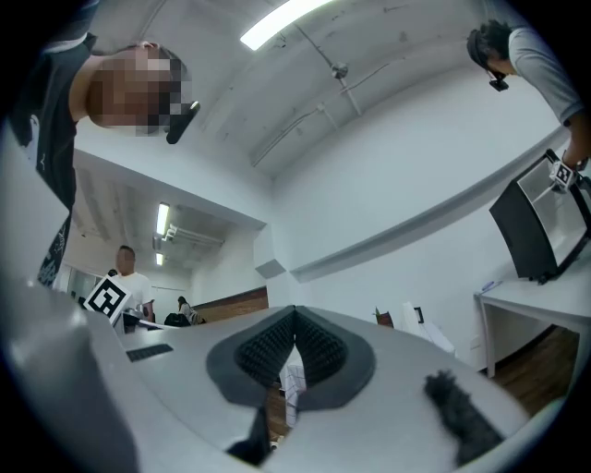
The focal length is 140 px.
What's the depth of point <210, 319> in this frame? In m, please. about 3.058 m
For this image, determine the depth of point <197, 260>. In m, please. about 4.251 m
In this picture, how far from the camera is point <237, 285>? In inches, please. about 89.2 in
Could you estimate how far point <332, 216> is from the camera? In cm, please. about 137.6 cm
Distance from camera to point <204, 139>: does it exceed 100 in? no
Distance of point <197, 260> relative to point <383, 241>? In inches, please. about 212.1 in
